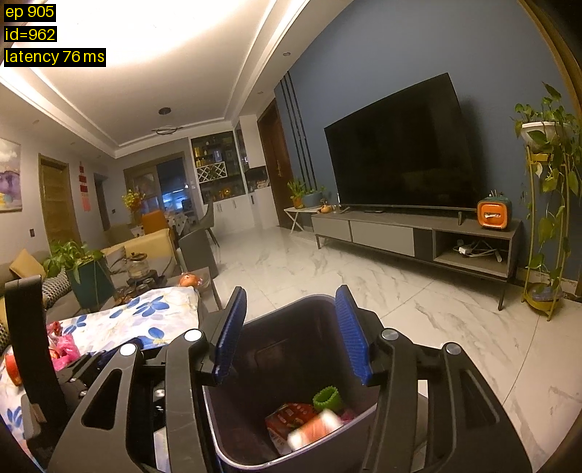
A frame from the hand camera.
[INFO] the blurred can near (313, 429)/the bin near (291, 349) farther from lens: the bin
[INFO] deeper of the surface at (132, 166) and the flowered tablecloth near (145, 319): the surface at (132, 166)
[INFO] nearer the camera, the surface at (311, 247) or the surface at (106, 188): the surface at (311, 247)
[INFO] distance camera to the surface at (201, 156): 4.55 metres
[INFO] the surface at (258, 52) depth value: 2.13 metres
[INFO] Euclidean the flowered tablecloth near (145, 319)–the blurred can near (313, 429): 0.36 metres
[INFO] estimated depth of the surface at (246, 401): 0.31 metres
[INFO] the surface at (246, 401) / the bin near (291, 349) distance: 0.13 metres
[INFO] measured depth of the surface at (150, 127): 3.41 metres
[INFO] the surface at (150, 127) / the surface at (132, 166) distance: 1.15 metres
